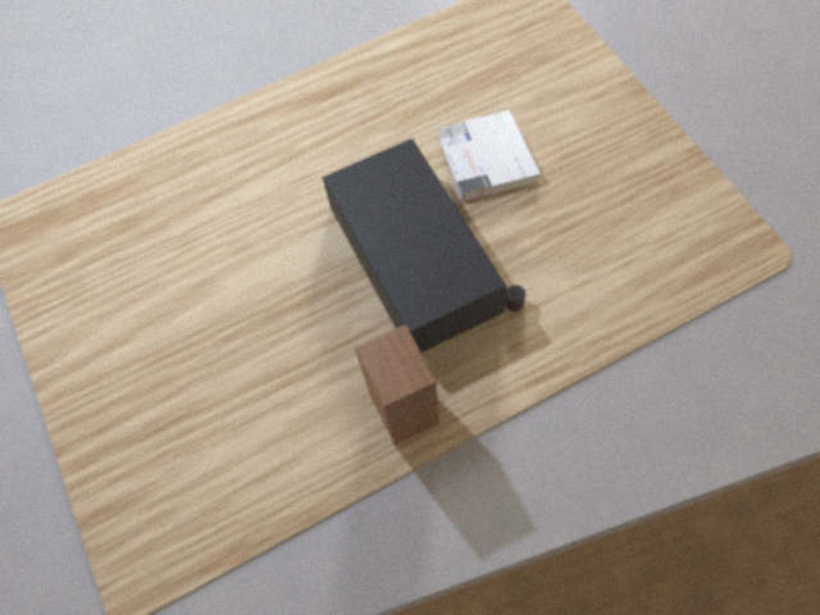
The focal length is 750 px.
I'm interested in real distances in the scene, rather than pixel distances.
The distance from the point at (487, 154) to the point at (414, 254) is 6.0 inches.
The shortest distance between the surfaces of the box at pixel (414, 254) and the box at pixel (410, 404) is 0.5 inches.
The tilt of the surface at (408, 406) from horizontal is 90 degrees.
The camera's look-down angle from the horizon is 64 degrees.
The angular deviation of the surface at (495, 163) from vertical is 82 degrees.
